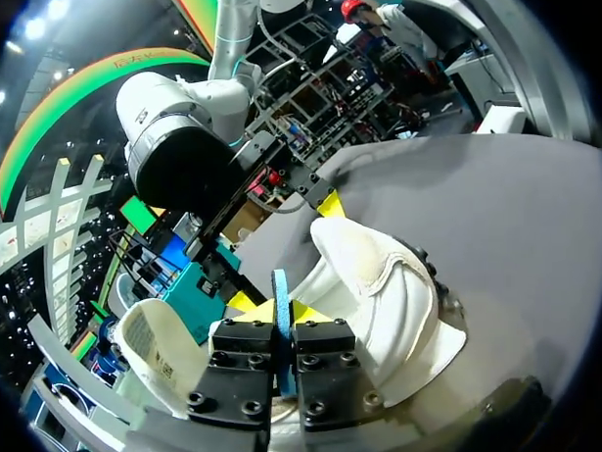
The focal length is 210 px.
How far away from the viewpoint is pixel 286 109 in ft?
6.74

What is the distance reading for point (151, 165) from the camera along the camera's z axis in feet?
0.32

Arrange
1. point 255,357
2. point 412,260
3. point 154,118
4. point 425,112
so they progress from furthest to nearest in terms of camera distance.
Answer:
point 425,112
point 154,118
point 412,260
point 255,357

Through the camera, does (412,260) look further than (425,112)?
No

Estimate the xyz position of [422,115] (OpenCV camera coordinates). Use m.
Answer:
(1.873, -1.680, 2.439)

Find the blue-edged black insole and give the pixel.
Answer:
[279, 286]

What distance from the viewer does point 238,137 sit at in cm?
32.5

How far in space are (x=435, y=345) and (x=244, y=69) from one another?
0.70 meters

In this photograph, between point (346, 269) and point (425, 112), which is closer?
point (346, 269)

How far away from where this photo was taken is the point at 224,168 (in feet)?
0.50

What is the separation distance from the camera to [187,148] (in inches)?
4.40

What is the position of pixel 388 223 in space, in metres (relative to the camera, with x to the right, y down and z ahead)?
(0.117, -0.004, 0.261)

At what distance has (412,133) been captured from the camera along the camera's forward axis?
2.22 m

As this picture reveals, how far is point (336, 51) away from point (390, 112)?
1.06 meters

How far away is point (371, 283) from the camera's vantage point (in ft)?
0.26

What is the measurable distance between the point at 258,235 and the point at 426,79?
14.035ft

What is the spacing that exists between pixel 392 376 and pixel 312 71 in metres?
2.63

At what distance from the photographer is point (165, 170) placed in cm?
10.9
